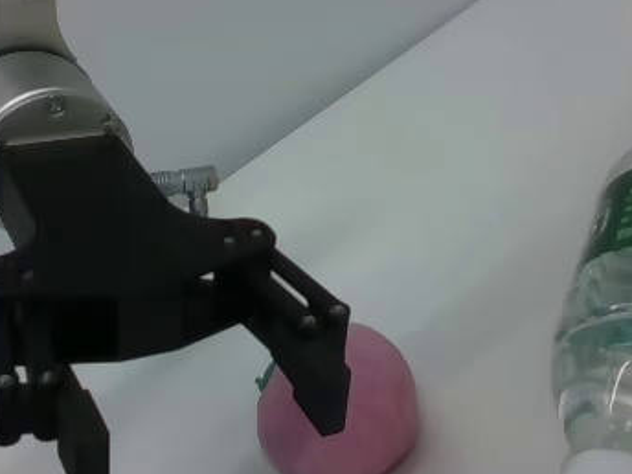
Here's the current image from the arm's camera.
**If I'm looking through this camera, how far away is pixel x=285, y=199?
[A] 1518 mm
[B] 766 mm**
B

**the depth at pixel x=590, y=118?
[A] 626 mm
[B] 442 mm
[C] 886 mm**
A

**Is pixel x=425, y=243 nearer to the point the photo was taken from than pixel x=146, y=254?
[A] Yes
[B] No**
B

**So which is further, pixel x=322, y=353 or pixel x=621, y=45?
[A] pixel x=322, y=353
[B] pixel x=621, y=45**
B

**Report the depth value at pixel x=191, y=245.
[A] 368 mm
[B] 116 mm
[C] 657 mm
[D] 206 mm**
A

**I'd like to know the distance between pixel x=621, y=45 and pixel x=146, y=254.
[A] 931 mm
[B] 429 mm
[C] 198 mm
[D] 91 mm**
B

**Find the real distance, not the image one, between pixel x=322, y=353 and pixel x=285, y=199.
[A] 414 mm
[B] 639 mm
[C] 986 mm**
A

